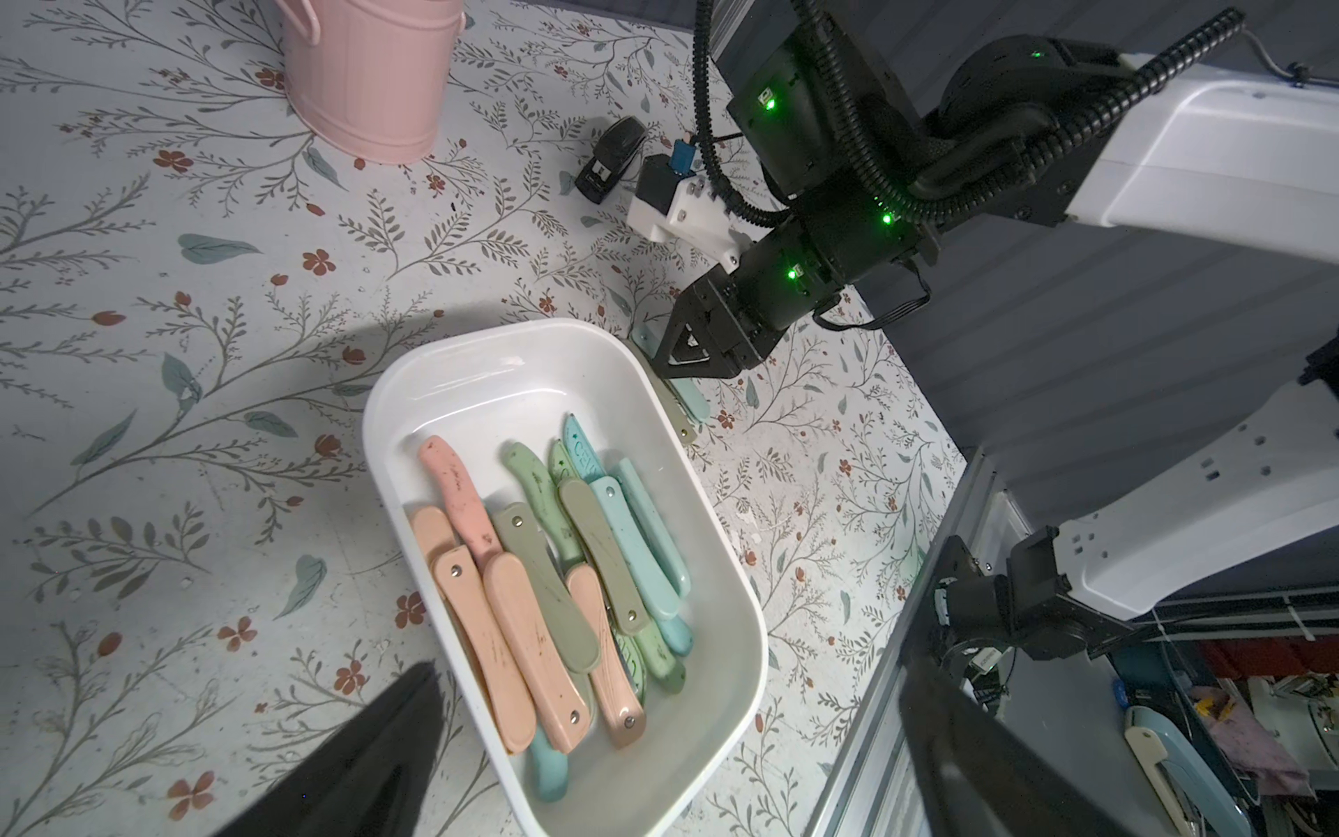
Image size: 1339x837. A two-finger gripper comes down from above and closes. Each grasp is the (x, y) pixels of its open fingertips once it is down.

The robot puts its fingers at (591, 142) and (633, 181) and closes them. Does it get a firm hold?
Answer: Yes

